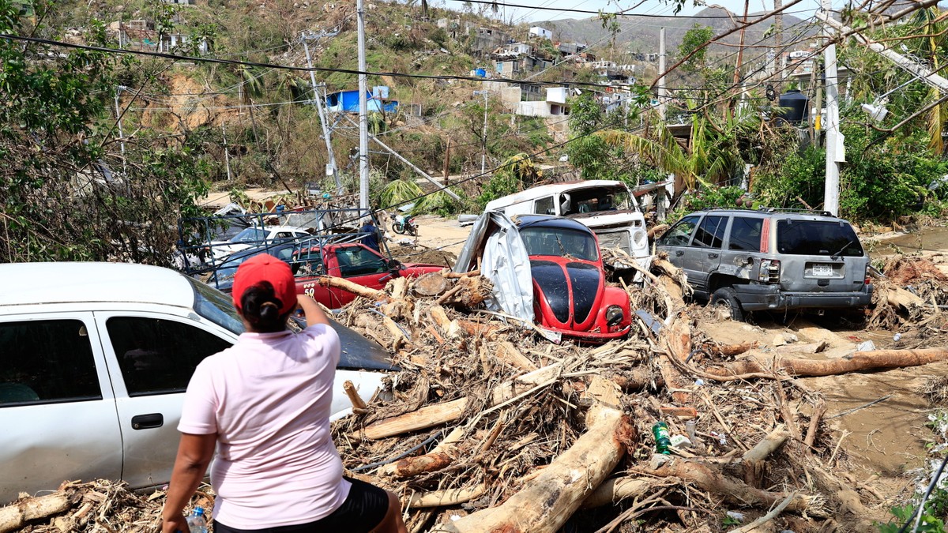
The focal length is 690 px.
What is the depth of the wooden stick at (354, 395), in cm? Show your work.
Edge pixels: (348, 380), (362, 414)
Real size ≈ 23.1 cm
Apparent size = √((362 − 348)² + (414 − 380)²) = 37 px
Distance from the camera = focal length × real size / apparent size = 690 × 23.1 / 37 = 430.8 cm
